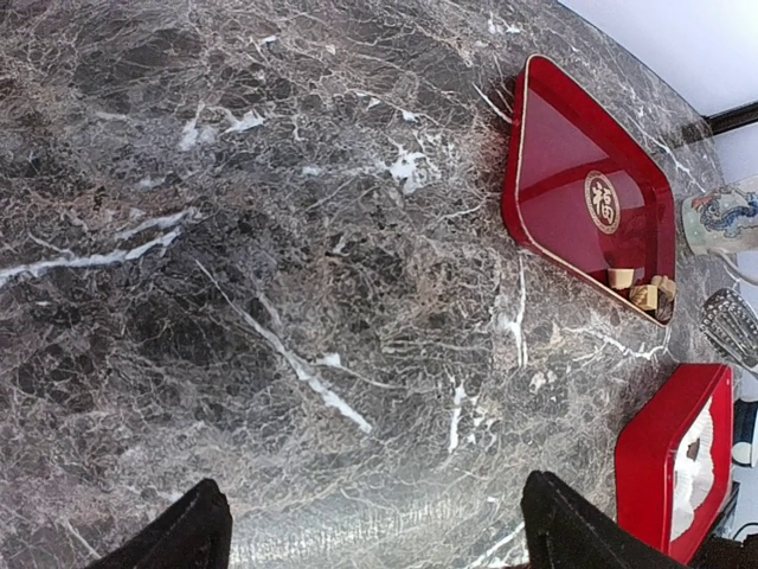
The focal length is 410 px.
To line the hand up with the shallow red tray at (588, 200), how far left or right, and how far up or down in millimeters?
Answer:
173mm to the right, then 32mm up
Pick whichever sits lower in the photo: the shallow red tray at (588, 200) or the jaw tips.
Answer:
the jaw tips
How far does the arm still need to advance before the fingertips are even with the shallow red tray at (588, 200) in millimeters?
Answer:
roughly 232mm
